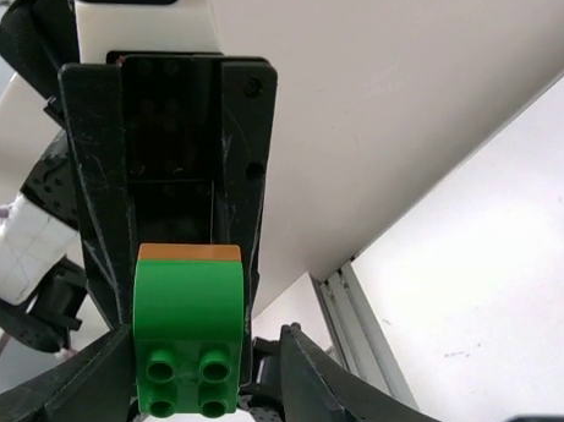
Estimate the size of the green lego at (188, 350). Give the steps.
True size ≈ 4.9 cm
Opposite edges: (187, 412), (190, 259)
Apparent size = √((190 − 187)² + (412 − 259)²) = 153 px
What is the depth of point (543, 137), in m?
0.58
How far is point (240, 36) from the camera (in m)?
0.64
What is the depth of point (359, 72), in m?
0.67
